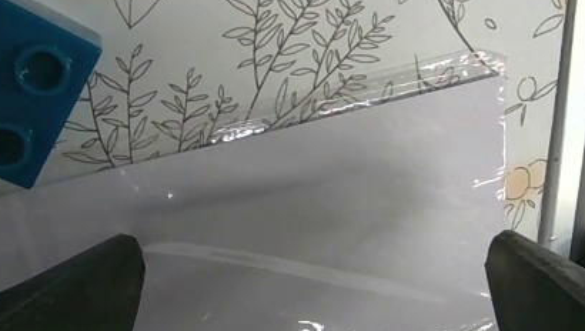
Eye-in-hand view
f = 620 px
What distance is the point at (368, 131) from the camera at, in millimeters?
163
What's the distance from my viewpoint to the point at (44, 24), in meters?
0.11
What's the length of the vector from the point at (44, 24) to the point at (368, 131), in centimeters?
8
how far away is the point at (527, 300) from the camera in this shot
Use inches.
5
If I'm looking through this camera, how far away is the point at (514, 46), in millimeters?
168
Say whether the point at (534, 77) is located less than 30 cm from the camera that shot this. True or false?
True
